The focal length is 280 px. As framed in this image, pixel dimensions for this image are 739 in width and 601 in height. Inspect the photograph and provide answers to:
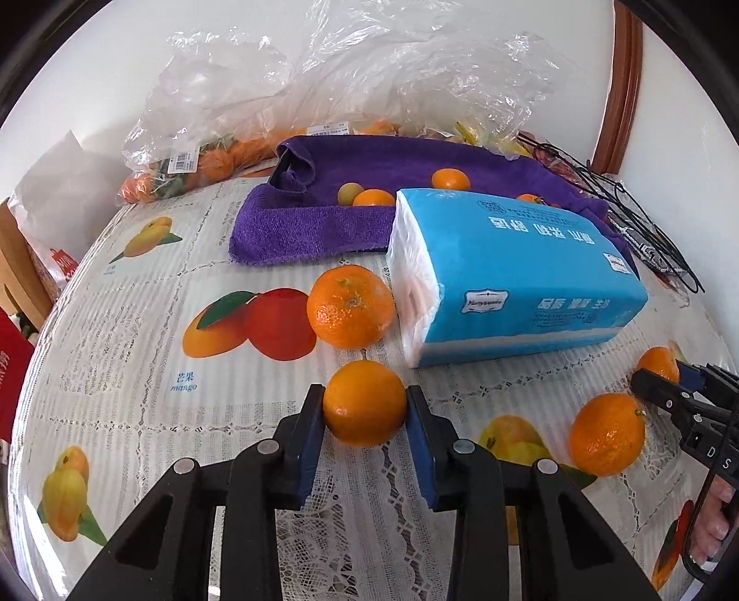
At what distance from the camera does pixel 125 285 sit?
17.0 cm

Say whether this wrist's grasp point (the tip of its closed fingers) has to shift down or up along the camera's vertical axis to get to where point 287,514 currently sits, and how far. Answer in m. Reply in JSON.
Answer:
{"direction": "down", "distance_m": 0.043}

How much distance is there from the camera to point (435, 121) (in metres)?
0.312

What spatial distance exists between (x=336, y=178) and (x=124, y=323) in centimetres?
24.1

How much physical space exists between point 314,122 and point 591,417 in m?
0.396

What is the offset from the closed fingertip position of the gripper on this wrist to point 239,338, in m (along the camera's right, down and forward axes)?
(-0.068, -0.025, 0.015)

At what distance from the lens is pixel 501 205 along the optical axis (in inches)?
5.29

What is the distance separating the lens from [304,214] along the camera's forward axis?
0.529 feet

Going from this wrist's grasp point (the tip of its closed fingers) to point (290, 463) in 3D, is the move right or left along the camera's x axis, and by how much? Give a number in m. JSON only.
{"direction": "left", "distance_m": 0.020}

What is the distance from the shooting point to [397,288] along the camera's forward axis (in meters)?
0.160

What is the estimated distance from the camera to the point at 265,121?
0.867 feet

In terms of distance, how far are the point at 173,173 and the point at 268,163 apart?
13.4 centimetres

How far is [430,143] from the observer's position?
30.3 centimetres

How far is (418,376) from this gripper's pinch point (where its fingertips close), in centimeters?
2.8

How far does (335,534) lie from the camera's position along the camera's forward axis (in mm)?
87

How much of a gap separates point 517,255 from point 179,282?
20.9 centimetres

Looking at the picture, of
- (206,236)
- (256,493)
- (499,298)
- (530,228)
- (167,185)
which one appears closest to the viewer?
(256,493)

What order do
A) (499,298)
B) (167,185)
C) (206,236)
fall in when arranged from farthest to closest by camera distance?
(167,185) → (206,236) → (499,298)

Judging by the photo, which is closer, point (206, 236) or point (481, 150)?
point (206, 236)

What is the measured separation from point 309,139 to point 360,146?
0.063 meters

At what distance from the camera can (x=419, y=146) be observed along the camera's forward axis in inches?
11.99

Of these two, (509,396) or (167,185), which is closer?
(509,396)

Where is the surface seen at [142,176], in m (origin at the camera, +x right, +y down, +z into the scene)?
(-0.273, -0.177, 0.234)

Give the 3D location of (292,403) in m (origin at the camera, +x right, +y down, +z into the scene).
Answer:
(-0.033, 0.038, 0.125)

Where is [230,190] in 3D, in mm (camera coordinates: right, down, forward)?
(-147, -143, 263)

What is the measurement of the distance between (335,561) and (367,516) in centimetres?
2.4

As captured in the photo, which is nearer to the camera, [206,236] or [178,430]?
[178,430]
